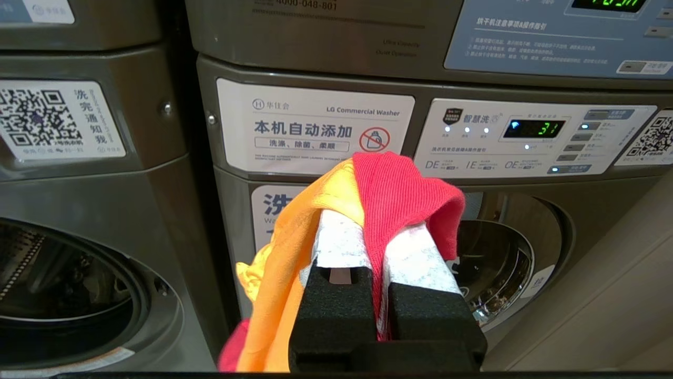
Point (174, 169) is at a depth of 406 millimeters.
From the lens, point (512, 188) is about 441 millimeters away.
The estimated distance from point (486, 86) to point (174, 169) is 363 millimeters.
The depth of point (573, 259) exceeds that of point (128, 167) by 194 millimeters.
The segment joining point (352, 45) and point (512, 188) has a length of 289 millimeters.
